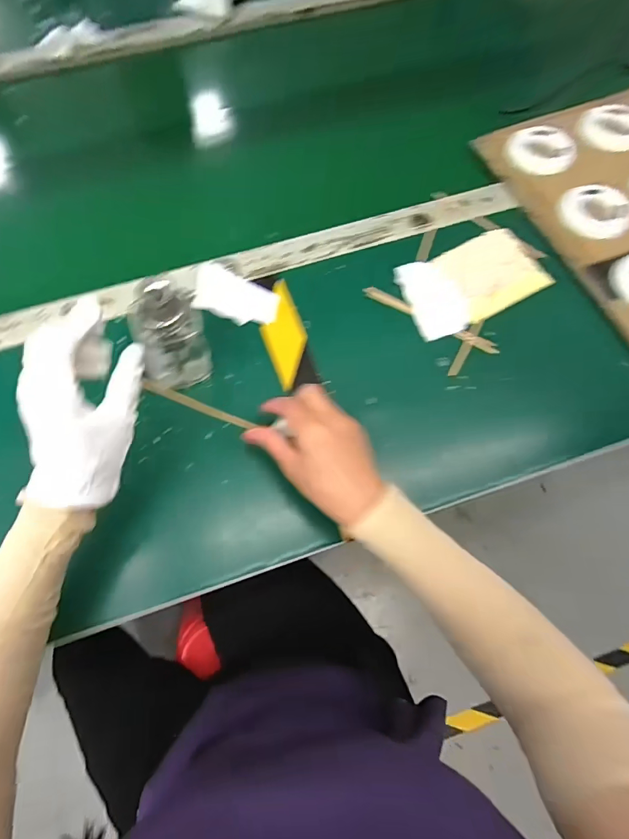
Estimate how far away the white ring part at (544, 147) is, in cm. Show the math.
Opposite edges: (503, 150), (576, 150)
Real span ≈ 9.2 cm
Span in pixels = 576 - 503 = 73 px
Focal length ≈ 420 px
Depth = focal length · real span / span in pixels = 420 · 9.2 / 73 = 52.9 cm
